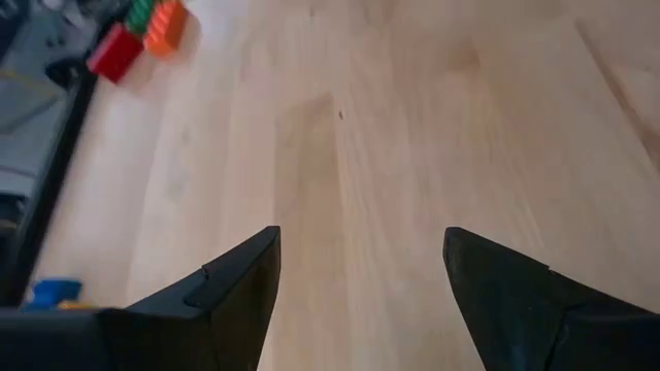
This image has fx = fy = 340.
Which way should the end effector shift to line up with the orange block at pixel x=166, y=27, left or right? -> Should be left.
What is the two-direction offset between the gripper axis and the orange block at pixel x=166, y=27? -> Move the gripper 19.5cm left and 9.9cm up.
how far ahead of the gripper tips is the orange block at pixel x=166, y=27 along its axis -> Roughly 30.9cm.
